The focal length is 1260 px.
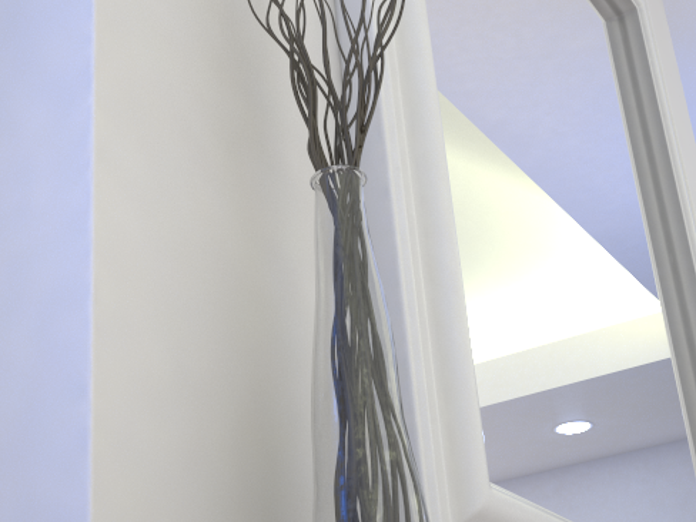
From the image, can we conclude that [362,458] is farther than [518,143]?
No

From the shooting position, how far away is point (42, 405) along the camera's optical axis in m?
0.55

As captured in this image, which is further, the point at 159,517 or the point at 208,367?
the point at 208,367

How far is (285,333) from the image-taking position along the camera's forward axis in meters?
0.70

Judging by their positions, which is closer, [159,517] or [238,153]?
[159,517]

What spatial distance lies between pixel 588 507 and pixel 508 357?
0.49 feet

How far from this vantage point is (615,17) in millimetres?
1642

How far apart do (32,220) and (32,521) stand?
15 cm

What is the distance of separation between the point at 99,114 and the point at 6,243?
76 millimetres

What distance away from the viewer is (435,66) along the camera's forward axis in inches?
39.5

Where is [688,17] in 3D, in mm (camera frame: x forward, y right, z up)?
(2304, 608, 435)

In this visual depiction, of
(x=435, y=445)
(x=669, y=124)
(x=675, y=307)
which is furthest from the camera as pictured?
(x=669, y=124)

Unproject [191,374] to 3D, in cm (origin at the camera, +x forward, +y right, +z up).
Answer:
(60, -8, -5)

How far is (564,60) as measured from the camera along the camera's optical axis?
4.44 ft

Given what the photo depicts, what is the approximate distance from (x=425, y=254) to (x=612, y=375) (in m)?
0.40

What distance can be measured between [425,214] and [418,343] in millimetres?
113

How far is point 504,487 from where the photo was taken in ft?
2.85

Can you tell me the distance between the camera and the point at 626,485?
3.63ft

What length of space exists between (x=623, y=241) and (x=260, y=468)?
0.80m

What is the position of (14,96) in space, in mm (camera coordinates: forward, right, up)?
(637, -169, 84)

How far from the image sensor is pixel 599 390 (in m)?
1.12

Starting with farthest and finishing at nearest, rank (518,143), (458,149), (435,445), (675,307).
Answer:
(675,307), (518,143), (458,149), (435,445)

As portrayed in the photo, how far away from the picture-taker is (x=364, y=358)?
23.9 inches
